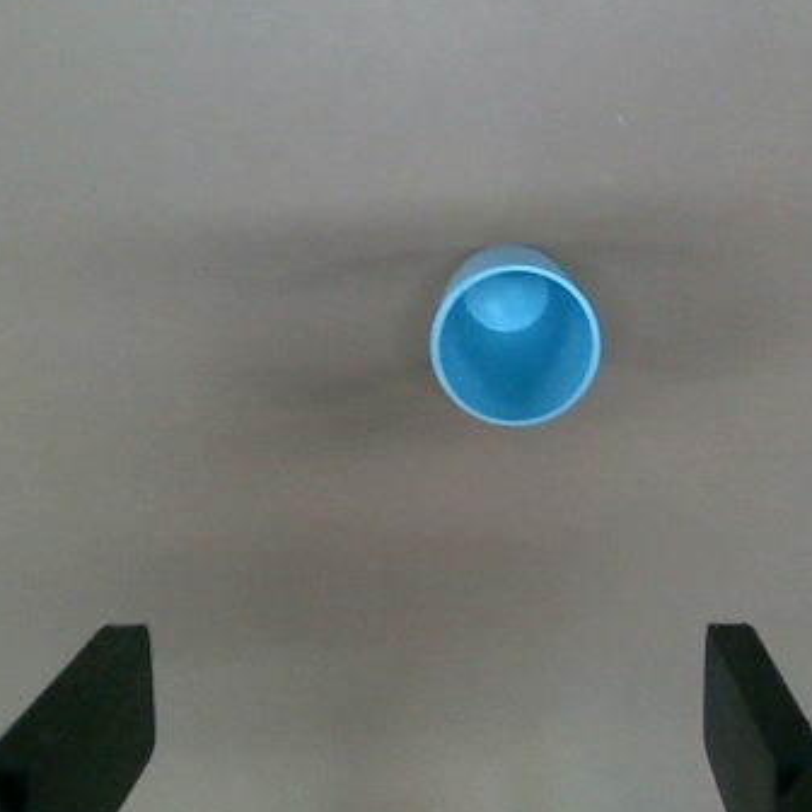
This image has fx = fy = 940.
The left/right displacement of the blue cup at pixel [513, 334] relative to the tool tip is 2 cm to the right.
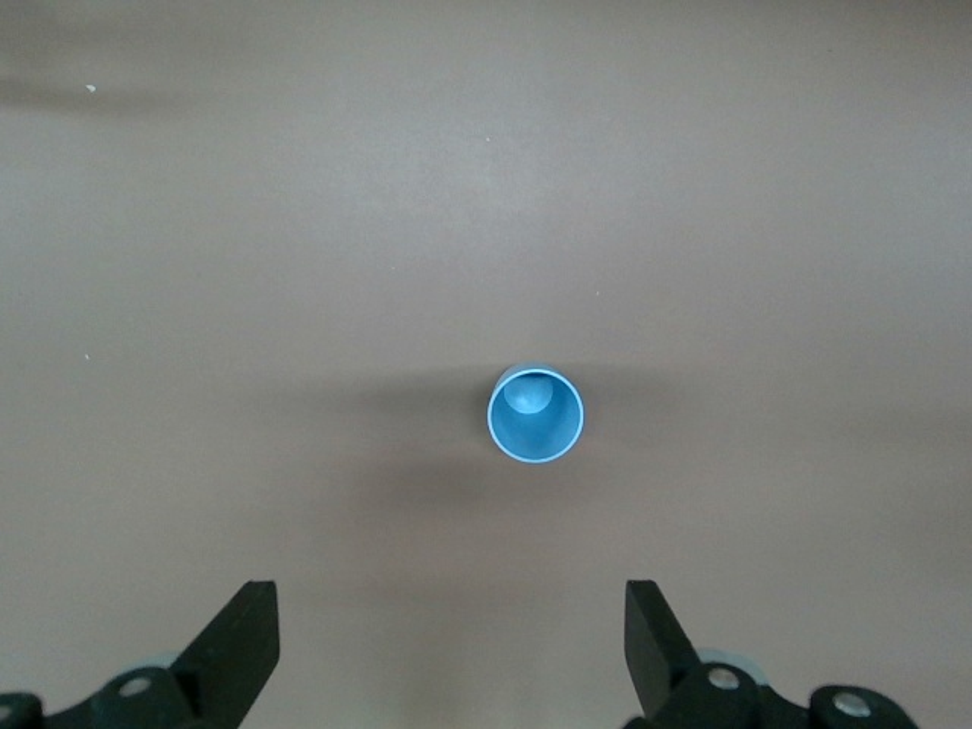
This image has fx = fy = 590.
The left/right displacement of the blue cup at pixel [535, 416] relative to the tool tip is 5 cm to the right.
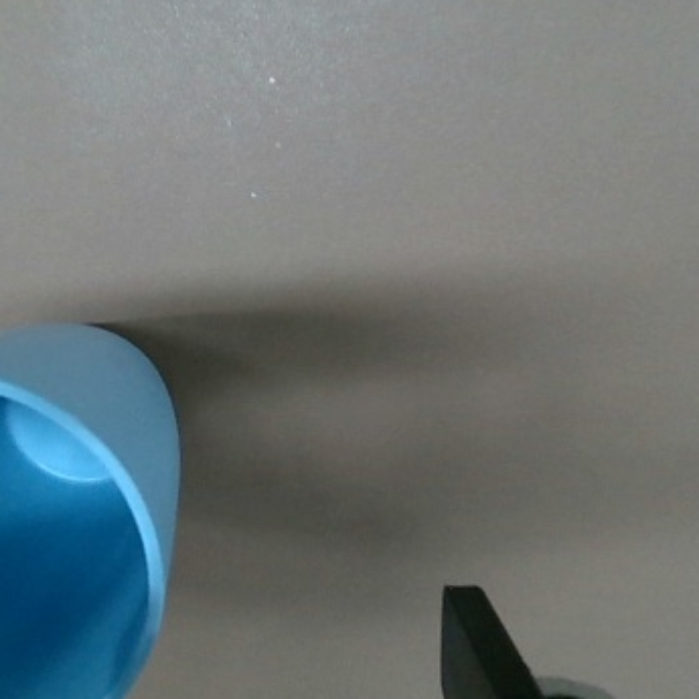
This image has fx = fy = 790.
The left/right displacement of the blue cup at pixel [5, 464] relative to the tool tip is 7 cm to the left.
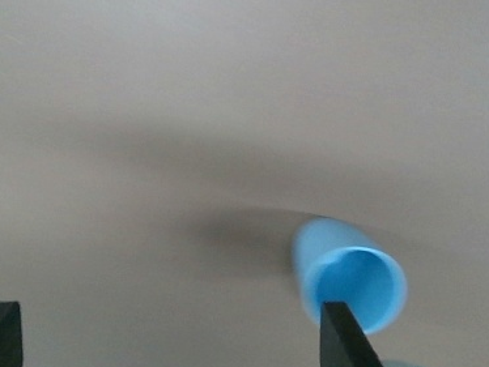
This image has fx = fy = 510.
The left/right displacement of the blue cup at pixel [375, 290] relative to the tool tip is 17 cm to the right.
